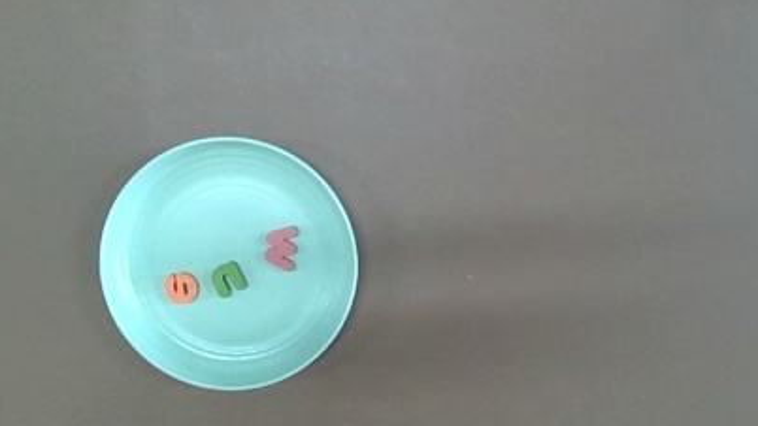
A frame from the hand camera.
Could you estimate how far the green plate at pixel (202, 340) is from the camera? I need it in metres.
0.583
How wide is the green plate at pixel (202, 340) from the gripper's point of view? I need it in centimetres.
20.0
